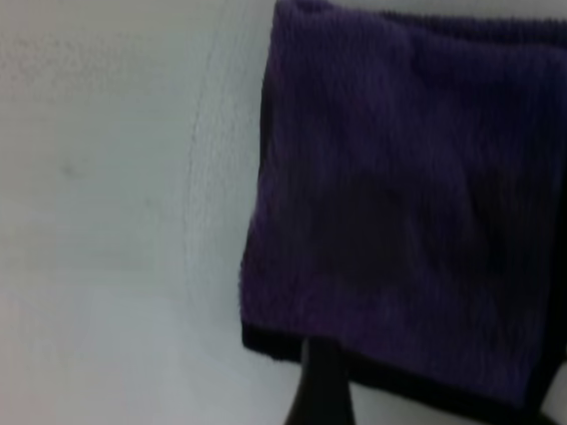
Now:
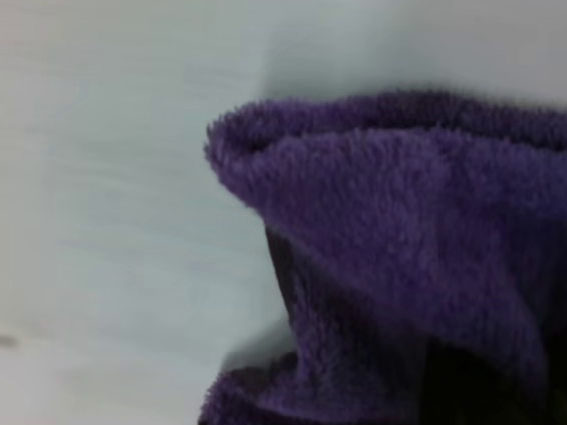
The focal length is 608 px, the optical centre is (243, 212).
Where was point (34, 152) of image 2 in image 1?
out of view
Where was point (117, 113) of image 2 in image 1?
out of view
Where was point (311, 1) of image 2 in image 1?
out of view
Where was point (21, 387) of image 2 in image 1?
out of view
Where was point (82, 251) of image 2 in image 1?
out of view
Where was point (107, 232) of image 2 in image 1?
out of view
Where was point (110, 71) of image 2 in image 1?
out of view
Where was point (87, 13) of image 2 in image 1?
out of view
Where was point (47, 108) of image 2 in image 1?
out of view
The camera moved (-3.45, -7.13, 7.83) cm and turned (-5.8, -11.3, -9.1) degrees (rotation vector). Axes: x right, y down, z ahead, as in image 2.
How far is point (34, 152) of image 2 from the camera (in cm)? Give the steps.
Match in image 1: out of view, so can't triangulate
Depth ≈ 14.8 cm
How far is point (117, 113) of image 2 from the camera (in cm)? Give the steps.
Match in image 1: out of view, so can't triangulate
Depth ≈ 14.0 cm
